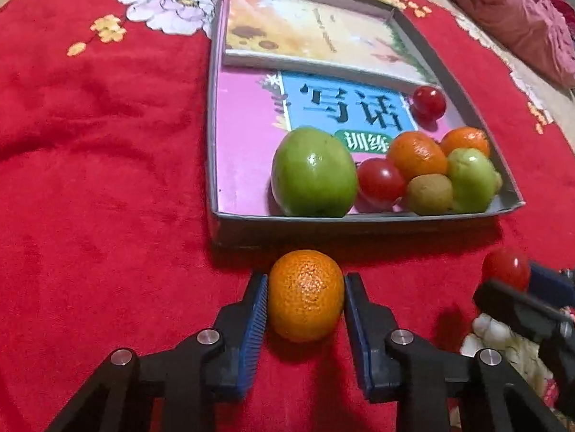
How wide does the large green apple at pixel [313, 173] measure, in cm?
around 4.1 centimeters

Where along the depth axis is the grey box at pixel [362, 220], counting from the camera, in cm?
around 13.6 centimeters

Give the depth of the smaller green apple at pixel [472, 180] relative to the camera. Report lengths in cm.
around 16.9 centimeters

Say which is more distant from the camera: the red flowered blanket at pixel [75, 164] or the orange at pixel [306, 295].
the red flowered blanket

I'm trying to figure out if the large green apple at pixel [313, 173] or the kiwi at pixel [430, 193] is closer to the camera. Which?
the large green apple

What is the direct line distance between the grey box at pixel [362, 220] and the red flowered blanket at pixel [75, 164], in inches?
around 6.6 inches

